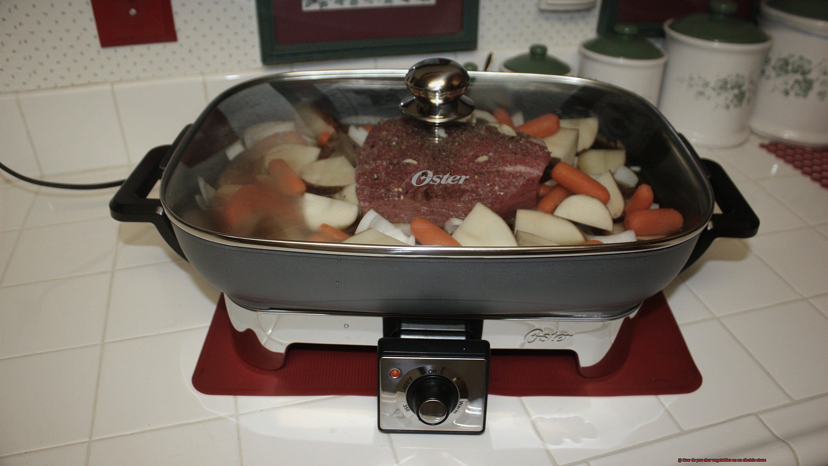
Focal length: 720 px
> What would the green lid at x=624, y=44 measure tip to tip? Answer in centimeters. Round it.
It's 9 cm long.
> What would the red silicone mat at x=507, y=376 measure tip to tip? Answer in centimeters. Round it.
It's 41 cm long.
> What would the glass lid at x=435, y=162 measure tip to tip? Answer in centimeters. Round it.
It's 41 cm long.
